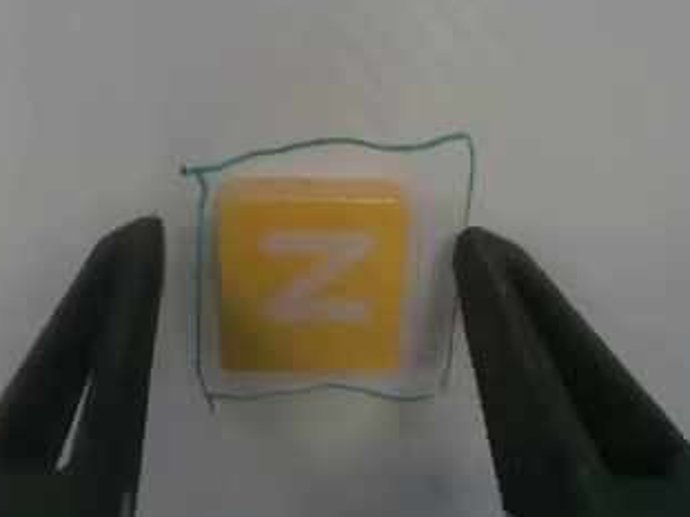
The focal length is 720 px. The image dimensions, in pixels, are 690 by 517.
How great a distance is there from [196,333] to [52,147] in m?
0.043

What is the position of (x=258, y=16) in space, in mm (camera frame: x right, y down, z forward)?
(-15, -40, 119)

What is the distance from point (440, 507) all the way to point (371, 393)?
0.101 feet

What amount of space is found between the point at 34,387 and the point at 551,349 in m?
0.076

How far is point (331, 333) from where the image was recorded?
126 millimetres

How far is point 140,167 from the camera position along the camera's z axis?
12.3 cm

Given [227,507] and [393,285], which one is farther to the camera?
[227,507]

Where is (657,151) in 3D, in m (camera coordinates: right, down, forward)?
(0.054, -0.018, 0.134)

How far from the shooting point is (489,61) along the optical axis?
126 millimetres

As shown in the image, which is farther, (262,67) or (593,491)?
(262,67)

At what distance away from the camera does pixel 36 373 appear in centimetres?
9.6

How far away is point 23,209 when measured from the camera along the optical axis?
123 millimetres

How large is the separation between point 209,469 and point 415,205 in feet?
0.218

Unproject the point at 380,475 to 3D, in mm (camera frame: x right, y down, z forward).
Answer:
(7, 44, 148)

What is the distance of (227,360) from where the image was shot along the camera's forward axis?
0.127 metres

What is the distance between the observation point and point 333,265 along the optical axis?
0.398ft

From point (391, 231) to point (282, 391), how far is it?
4.1 centimetres

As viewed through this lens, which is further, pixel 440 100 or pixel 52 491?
pixel 440 100

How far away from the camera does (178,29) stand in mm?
118

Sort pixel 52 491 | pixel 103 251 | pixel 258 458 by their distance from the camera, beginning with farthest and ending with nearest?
1. pixel 258 458
2. pixel 103 251
3. pixel 52 491

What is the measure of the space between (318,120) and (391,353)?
4.3 centimetres

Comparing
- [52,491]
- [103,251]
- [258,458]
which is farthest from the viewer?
[258,458]

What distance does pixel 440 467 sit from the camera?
14.9 centimetres
